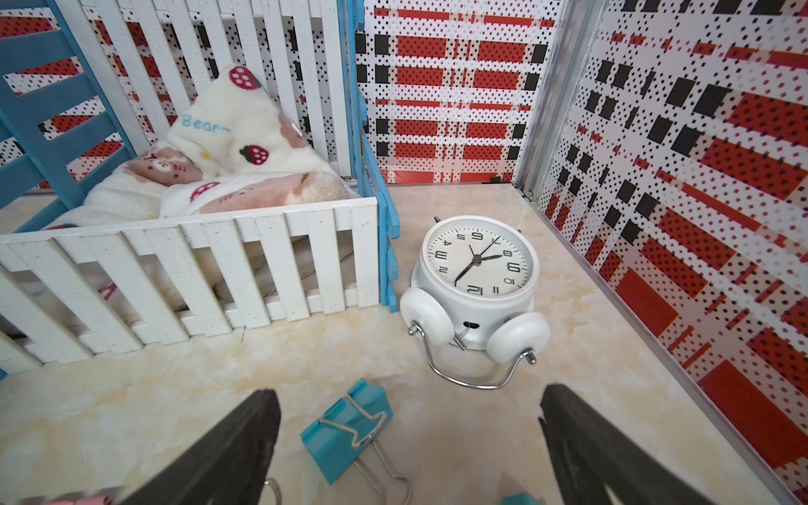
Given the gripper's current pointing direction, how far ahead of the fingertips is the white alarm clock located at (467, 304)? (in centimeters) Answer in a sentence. Moving straight along its axis, the tool tip reaches the level of the white alarm clock located at (467, 304) after 11.2 centimeters.
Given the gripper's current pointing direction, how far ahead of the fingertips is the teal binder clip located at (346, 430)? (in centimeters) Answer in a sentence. Moving straight along its axis, the tool tip reaches the level of the teal binder clip located at (346, 430) after 3.7 centimeters.
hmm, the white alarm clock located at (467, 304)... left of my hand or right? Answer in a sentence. In the photo, the white alarm clock located at (467, 304) is found to the right of the gripper.
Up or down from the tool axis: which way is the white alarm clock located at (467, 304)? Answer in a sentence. For pointing at the white alarm clock located at (467, 304), the required vertical shift in the tool frame is down.
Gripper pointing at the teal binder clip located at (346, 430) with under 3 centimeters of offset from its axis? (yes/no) No
